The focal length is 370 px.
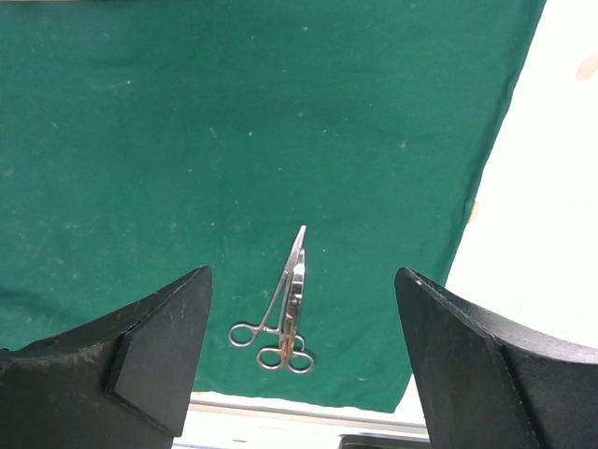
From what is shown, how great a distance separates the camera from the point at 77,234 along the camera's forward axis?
0.287 meters

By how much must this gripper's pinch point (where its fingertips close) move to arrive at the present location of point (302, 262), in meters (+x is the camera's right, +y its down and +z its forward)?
(-0.002, 0.008, 0.144)

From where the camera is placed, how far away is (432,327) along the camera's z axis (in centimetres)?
10.5

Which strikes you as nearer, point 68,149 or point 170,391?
point 170,391

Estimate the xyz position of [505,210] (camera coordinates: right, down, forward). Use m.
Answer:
(0.147, -0.014, 0.270)

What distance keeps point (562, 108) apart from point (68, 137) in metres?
0.329

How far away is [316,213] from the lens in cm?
27.3

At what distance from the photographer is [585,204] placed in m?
0.266

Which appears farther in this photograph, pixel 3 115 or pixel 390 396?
pixel 390 396

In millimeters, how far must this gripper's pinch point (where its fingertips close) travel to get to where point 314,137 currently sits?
126

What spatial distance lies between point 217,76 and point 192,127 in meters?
0.038

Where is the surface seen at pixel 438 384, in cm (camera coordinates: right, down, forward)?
(3.6, 4.2, 10.0)

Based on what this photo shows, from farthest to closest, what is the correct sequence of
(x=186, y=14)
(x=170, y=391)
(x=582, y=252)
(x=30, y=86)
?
(x=582, y=252)
(x=30, y=86)
(x=186, y=14)
(x=170, y=391)

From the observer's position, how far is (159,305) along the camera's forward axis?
0.099 m

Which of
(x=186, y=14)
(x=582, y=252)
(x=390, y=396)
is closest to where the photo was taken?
(x=186, y=14)

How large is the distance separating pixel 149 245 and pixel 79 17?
157 mm

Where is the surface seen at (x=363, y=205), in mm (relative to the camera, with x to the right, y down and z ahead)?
(41, -18, 269)

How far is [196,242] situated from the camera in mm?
288

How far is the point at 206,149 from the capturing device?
9.91 inches

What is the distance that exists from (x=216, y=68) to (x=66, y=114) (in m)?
0.108

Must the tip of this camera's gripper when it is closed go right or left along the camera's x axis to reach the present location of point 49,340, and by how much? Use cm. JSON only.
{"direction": "left", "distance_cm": 5.3}

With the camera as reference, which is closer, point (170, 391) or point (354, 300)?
point (170, 391)

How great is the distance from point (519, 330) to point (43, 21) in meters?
0.285

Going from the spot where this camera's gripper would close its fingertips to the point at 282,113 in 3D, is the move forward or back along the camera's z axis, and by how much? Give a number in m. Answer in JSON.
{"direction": "forward", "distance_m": 0.090}

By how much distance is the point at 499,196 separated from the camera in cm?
26.5

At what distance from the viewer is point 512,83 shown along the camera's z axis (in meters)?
0.227

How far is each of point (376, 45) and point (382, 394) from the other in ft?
1.028
